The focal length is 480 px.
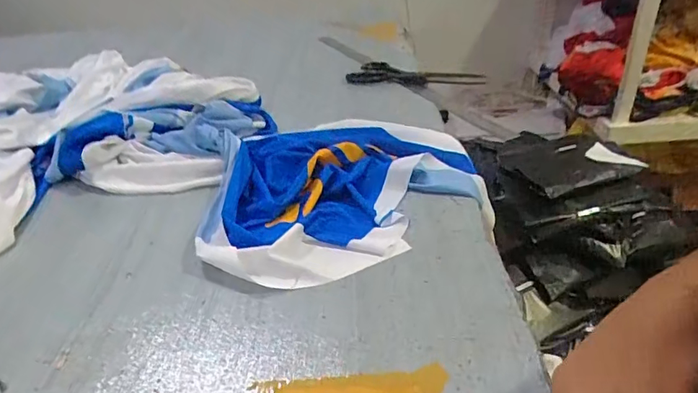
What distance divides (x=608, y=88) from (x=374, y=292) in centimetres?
119.5

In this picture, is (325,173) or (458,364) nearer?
(458,364)

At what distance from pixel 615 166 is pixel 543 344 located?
40.9cm

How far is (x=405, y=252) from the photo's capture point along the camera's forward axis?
1.563ft

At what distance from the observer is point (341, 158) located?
0.598 meters

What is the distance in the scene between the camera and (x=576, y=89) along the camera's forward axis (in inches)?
56.44

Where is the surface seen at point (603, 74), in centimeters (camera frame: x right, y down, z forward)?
(71.8, -34.4, 136.7)

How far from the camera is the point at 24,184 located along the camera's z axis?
61.0cm

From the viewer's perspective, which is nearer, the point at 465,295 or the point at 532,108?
the point at 465,295

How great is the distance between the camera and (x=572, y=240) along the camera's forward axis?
3.315 feet

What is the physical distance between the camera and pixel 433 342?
0.386m

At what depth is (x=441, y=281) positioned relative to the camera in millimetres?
443

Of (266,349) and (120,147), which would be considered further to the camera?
(120,147)

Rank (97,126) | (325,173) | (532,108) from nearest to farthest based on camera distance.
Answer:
(325,173) < (97,126) < (532,108)

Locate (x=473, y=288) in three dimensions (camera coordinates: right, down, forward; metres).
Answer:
(0.110, 0.081, 0.428)

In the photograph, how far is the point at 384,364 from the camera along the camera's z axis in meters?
0.372

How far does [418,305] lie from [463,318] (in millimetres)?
40

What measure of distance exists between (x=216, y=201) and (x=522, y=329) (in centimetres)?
36.4

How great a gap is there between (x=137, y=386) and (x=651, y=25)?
138.6 centimetres

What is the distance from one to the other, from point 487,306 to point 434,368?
7.8cm

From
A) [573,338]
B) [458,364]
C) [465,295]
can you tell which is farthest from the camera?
[573,338]

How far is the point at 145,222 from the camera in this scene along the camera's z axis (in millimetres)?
571

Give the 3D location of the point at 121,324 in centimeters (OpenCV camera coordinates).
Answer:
(-20.3, 11.5, 43.4)
